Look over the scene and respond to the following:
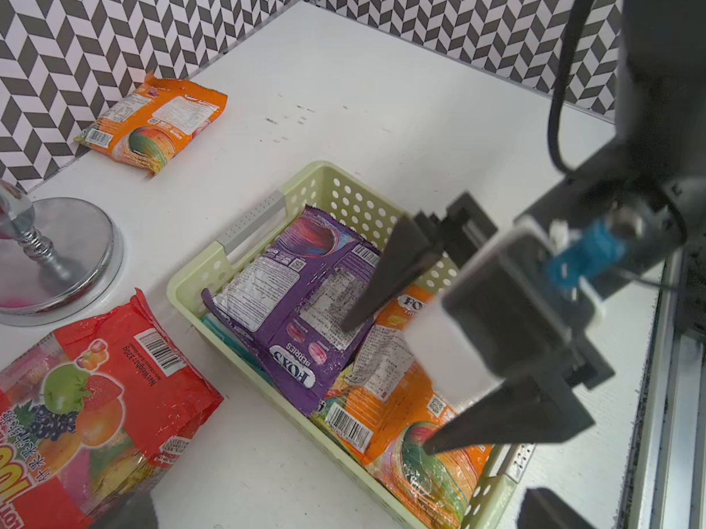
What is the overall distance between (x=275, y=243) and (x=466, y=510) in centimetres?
24.9

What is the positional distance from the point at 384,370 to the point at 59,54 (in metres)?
0.509

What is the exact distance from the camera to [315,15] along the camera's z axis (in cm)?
73.3

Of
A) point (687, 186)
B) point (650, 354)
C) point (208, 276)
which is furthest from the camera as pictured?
point (650, 354)

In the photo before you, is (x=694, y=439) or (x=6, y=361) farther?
(x=694, y=439)

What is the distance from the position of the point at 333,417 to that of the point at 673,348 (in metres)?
0.368

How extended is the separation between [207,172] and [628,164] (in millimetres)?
444

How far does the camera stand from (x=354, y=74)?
2.107ft

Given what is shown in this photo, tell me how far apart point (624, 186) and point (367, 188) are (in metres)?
0.247

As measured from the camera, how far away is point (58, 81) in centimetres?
44.3

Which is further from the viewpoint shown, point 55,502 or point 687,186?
point 55,502

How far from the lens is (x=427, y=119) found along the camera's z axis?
59.5 centimetres

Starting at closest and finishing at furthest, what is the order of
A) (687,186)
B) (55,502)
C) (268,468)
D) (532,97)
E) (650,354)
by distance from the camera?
(687,186) → (55,502) → (268,468) → (650,354) → (532,97)

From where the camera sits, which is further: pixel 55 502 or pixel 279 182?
pixel 279 182

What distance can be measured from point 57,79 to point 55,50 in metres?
0.030

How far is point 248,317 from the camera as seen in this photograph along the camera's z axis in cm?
31.8

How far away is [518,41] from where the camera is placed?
0.701 meters

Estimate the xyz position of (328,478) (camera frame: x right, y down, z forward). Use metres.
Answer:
(-0.022, 0.172, 0.325)

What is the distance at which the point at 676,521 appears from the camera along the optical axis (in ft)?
1.129

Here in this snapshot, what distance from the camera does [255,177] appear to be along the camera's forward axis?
19.49 inches

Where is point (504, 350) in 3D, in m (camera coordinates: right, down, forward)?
(0.042, 0.023, 0.115)

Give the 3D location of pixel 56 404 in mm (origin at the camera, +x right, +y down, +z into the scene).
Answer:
(-231, 103, 273)

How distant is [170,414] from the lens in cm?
28.5
